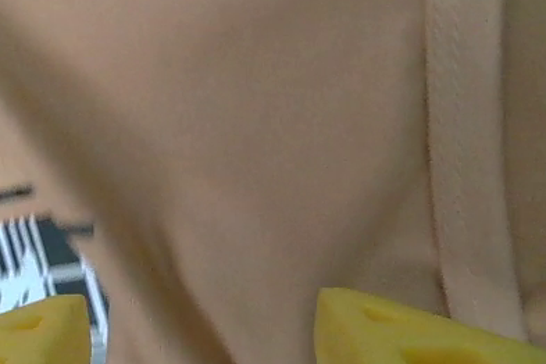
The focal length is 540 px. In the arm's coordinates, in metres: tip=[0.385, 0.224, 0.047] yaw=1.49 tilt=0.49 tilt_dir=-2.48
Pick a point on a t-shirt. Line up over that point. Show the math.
T-shirt: pixel (209, 57)
Where the gripper would land: (244, 261)
Offset right in the image ≈ -0.008 m
Offset up in the image ≈ 0.046 m
Image right, in the arm's axes = (cos(yaw), sin(yaw)) = (cos(1.49), sin(1.49)) = (0.081, 0.997)
Image up, in the arm's axes = (-sin(yaw), cos(yaw)) = (-0.997, 0.081)
Move = offset right × image right + offset up × image up = -0.008 × (0.081, 0.997) + 0.046 × (-0.997, 0.081) = (-0.047, -0.004) m
New position = tip + move = (0.385, 0.224) + (-0.047, -0.004) = (0.338, 0.220) m
Length of the move = √((-0.047)² + (-0.004)²) = 0.047 m
Lined up already (within 0.02 m)? 0.047 ≥ 0.02, so no
